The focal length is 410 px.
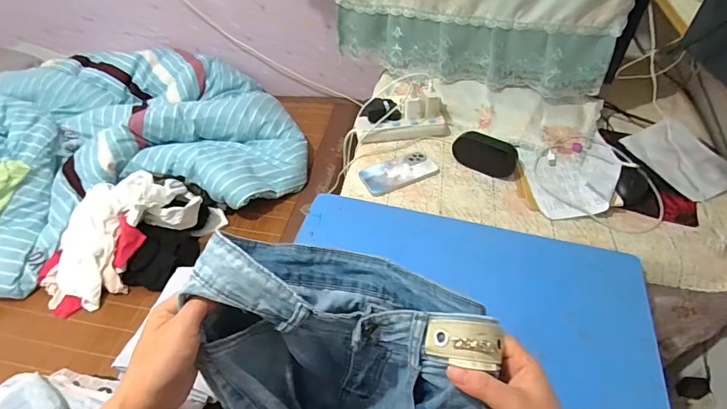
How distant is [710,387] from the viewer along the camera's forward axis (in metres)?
0.91

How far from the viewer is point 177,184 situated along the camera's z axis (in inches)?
47.27

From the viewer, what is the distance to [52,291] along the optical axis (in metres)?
1.09

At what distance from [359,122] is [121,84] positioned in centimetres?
111.9

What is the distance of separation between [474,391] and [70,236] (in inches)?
47.78

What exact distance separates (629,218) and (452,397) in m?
0.68

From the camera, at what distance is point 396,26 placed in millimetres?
1041

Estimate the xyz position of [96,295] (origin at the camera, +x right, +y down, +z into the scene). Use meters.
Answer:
(-0.690, 0.235, 1.068)

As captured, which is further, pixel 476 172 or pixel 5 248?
pixel 5 248

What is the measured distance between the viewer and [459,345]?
0.34 meters

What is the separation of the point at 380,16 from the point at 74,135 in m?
1.04

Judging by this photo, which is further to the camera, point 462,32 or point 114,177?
point 114,177

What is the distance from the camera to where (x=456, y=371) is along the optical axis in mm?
328

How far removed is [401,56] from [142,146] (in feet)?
2.73

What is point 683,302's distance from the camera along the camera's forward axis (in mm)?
807

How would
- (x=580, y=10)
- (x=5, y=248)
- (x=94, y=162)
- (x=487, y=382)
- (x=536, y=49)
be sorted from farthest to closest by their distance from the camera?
(x=94, y=162), (x=5, y=248), (x=536, y=49), (x=580, y=10), (x=487, y=382)

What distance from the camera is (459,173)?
91.5cm

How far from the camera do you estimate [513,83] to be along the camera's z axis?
1.03 meters

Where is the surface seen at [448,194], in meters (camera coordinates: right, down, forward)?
(0.176, -0.020, 0.864)

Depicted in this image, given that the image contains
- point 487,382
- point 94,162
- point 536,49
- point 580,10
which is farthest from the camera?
point 94,162

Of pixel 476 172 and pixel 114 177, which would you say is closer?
pixel 476 172

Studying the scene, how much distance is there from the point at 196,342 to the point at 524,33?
0.94 m

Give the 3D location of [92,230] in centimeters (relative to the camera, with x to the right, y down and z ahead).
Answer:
(-71.9, 6.8, 110.0)
